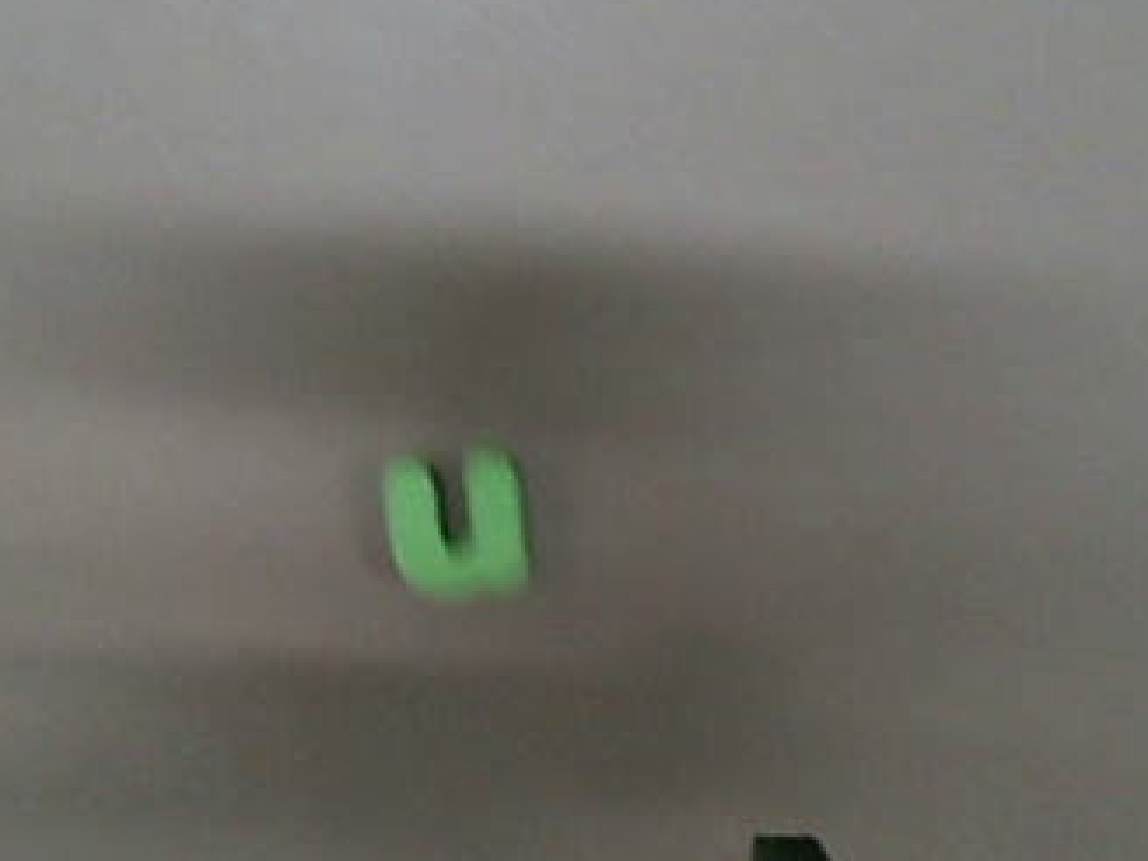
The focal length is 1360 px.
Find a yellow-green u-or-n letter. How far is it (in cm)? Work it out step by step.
Pixel: (453, 558)
Edges: (391, 535), (523, 518)
Size in the image = sqrt((523 - 391)^2 + (535 - 518)^2) = 133 px
Actual size ≈ 2.4 cm
Distance = focal length * actual size / size in the image = 1360 * 2.4 / 133 = 24.5 cm
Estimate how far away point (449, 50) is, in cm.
22.8
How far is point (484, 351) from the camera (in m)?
0.239
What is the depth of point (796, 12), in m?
0.226
